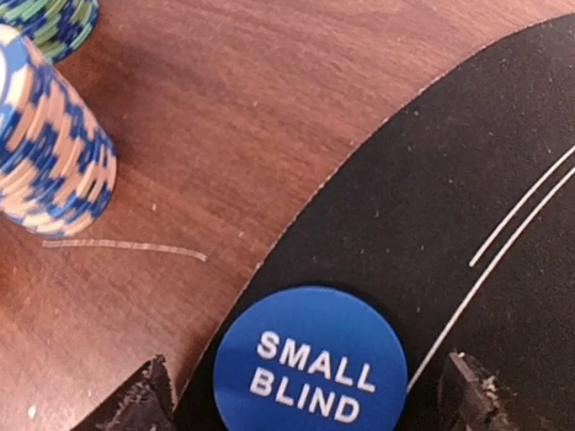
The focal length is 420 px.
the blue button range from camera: 9.3 centimeters
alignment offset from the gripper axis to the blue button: 0.0 centimeters right, then 0.1 centimeters up
